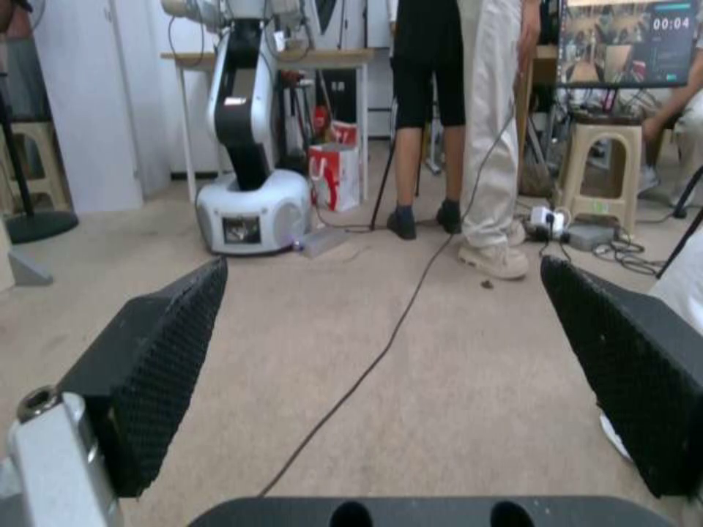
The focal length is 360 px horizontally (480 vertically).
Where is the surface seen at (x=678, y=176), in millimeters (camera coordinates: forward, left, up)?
(2006, -1870, 363)

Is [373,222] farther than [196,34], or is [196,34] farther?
[196,34]

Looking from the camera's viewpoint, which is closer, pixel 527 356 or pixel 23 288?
pixel 527 356

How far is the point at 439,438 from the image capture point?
77.7 cm

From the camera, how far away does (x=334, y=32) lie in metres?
2.529

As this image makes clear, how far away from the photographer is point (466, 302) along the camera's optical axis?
3.958ft

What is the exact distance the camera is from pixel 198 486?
0.681 metres

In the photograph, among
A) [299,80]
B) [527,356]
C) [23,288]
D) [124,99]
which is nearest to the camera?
[527,356]

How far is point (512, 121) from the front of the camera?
126.1cm

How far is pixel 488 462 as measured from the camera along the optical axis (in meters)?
0.727

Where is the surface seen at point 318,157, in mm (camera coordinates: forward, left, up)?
(1666, 158, 366)

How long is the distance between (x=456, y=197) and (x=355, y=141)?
0.796 m

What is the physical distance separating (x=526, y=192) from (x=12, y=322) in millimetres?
2329

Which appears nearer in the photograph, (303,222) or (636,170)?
(303,222)

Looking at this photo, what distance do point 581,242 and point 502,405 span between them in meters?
1.065

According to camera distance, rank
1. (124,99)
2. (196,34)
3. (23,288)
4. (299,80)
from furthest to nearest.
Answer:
(299,80) > (196,34) > (124,99) > (23,288)

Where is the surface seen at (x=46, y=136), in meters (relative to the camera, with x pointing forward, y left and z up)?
(1.438, 1.258, 0.384)

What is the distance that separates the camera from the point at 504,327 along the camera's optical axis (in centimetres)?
109.9

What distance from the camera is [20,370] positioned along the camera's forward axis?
2.847ft

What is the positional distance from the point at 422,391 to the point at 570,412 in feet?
1.131

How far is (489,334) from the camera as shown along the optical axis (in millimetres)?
1072

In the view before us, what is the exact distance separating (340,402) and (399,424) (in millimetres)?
145

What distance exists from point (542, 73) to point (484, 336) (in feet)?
4.810
